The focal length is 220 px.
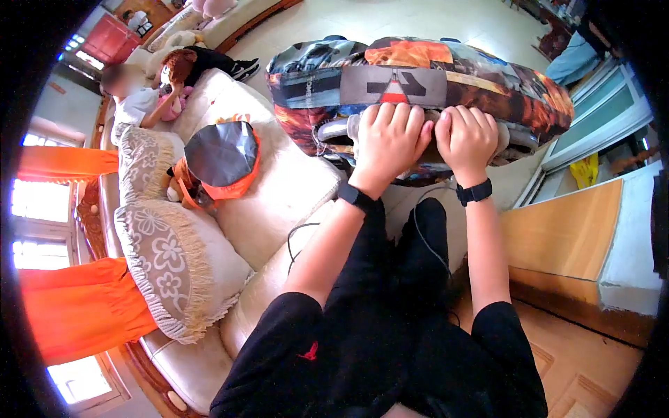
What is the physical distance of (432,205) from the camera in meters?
0.65

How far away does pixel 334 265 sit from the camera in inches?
12.51

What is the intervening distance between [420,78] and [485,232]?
24.0 cm

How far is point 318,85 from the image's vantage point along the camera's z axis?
25.5cm

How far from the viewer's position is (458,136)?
23.3cm

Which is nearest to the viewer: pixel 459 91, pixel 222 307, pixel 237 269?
pixel 459 91

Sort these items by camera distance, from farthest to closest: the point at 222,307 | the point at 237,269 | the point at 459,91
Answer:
the point at 237,269 > the point at 222,307 > the point at 459,91

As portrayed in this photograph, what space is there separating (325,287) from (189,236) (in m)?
0.64

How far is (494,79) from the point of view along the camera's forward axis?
0.20 m

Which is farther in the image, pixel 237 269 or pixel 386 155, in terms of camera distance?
pixel 237 269

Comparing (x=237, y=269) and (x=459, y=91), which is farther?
(x=237, y=269)

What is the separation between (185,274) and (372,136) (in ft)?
2.23

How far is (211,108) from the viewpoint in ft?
3.05

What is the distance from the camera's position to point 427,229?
567 mm

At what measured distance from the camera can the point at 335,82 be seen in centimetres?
25.1

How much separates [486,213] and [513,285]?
44.1cm

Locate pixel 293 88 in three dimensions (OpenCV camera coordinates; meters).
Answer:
(-0.069, -0.196, 0.259)

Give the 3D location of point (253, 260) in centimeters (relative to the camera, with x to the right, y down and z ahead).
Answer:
(-36.0, 14.7, 82.1)

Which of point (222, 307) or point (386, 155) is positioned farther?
point (222, 307)

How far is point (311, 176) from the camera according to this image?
78.0 cm

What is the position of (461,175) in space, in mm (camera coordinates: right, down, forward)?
(181, -74, 283)

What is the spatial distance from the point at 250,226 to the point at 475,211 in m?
0.80

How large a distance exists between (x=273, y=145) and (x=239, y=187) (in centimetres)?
21.6
